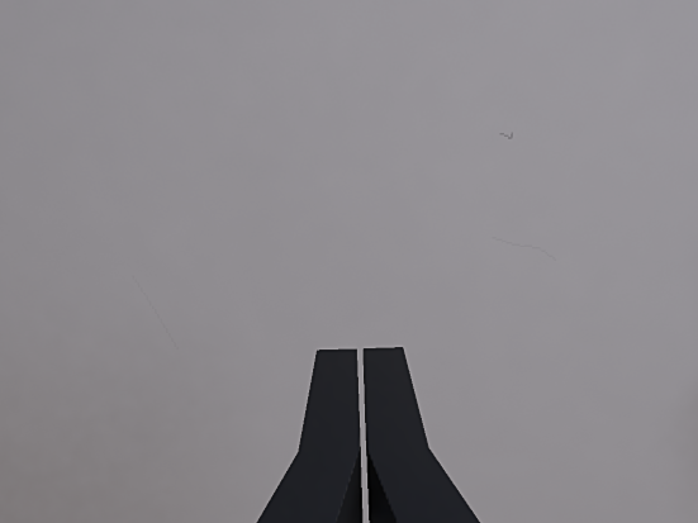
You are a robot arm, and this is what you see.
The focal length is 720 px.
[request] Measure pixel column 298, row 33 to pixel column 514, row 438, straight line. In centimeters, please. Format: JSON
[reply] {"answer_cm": 17}
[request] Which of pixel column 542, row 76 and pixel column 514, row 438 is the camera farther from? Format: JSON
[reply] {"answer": "pixel column 514, row 438"}
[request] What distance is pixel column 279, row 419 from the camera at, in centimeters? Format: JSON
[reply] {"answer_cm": 26}
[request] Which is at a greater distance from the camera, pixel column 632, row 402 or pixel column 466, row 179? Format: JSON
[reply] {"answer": "pixel column 632, row 402"}
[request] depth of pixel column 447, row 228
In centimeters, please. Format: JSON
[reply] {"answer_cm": 23}
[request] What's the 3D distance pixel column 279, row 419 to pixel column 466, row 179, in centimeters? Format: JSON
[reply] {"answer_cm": 11}
